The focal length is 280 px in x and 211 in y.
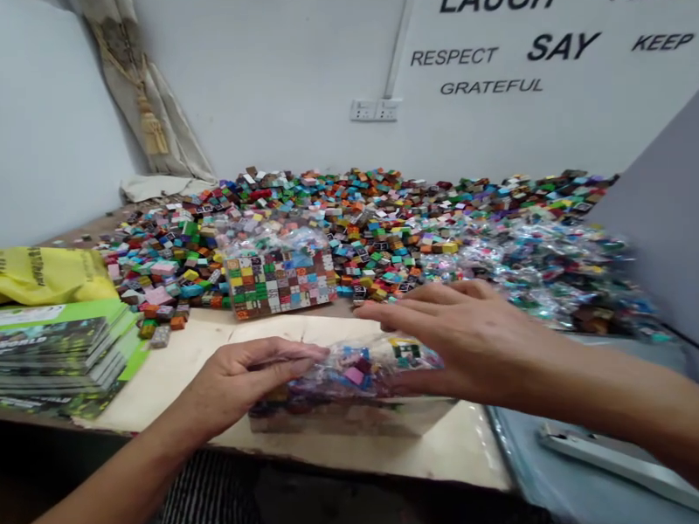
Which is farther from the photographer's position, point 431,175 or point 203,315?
point 431,175

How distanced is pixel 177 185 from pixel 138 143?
256mm

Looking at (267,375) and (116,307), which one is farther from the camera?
(116,307)

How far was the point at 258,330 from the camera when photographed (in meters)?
0.47

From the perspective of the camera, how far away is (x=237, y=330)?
1.511ft

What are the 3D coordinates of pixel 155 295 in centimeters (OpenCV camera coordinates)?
(-36.2, 8.5, 45.4)

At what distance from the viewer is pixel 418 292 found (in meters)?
0.24

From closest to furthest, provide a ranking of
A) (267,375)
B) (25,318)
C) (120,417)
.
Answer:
(267,375) → (120,417) → (25,318)

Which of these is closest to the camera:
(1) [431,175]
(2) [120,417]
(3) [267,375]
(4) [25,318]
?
(3) [267,375]

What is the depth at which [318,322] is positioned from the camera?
510 millimetres

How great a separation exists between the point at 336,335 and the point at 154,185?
1125 mm

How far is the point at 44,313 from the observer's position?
338 mm

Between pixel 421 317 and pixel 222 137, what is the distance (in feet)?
4.22

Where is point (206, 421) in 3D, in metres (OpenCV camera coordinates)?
(-0.097, 0.145, 0.173)

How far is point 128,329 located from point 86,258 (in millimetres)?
259

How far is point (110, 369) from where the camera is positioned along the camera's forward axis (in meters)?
0.33

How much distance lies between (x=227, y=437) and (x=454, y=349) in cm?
31.5

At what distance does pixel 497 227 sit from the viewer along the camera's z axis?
617 millimetres

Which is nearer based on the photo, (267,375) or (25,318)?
(267,375)

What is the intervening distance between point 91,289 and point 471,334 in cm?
56.2

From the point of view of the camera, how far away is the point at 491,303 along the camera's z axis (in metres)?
0.22

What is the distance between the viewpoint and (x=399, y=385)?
215 millimetres

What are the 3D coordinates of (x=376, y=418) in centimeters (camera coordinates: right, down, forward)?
(2.6, 21.6, 30.1)
